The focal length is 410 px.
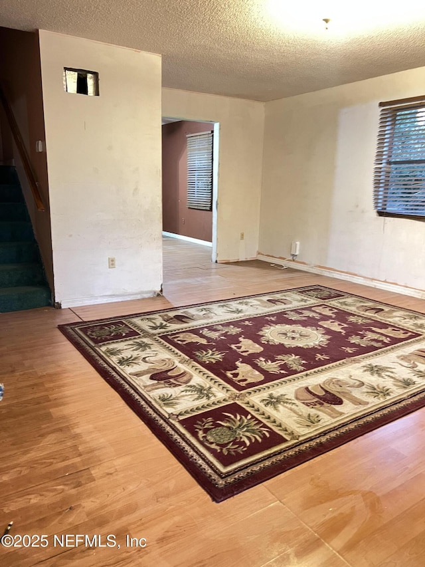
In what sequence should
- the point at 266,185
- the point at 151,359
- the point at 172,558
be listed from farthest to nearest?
the point at 266,185, the point at 151,359, the point at 172,558

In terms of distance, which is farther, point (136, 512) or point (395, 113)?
point (395, 113)

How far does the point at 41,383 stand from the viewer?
8.15 feet

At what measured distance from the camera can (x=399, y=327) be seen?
3.58 metres

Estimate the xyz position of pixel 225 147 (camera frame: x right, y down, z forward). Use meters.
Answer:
(0.19, -2.04, 6.19)

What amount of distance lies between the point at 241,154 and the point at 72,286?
3.56 m

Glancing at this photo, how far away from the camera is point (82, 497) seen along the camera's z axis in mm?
1585

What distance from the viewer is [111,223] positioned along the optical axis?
13.5 feet

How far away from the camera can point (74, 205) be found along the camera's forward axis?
153 inches

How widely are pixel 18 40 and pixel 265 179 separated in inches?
148

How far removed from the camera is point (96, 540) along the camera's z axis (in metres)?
1.40

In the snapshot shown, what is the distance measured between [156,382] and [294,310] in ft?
6.35

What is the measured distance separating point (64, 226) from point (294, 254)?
3.45 metres

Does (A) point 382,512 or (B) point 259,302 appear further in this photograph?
(B) point 259,302

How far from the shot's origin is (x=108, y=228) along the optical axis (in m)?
4.12

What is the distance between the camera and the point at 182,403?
228 cm

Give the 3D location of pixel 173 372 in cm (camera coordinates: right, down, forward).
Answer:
(-25, 57, 266)

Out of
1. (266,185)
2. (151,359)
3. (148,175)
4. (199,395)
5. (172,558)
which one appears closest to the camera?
(172,558)

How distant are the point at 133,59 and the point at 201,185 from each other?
4.22 m

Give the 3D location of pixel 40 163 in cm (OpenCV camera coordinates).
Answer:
(-164, -113, 391)

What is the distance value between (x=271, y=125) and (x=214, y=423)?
5.33 m

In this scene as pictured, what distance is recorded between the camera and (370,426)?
6.87 ft

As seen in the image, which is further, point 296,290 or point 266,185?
point 266,185
